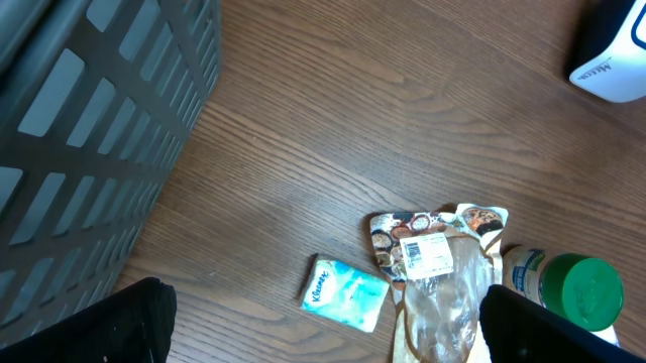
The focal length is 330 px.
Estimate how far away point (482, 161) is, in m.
0.38
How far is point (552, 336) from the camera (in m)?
0.07
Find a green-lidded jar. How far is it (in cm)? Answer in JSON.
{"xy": [568, 281], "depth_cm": 28.8}
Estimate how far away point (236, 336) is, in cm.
31.9
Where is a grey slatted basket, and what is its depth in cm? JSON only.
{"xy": [111, 64], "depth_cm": 12.5}
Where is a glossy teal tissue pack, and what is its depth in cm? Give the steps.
Position in the image: (344, 292)
Edges: (308, 280), (380, 307)
Size in the image = √((380 - 308)² + (307 - 280)²) = 77 px
Real size ≈ 7.5 cm
Distance = focal length × real size / size in the image = 330 × 7.5 / 77 = 32.1 cm
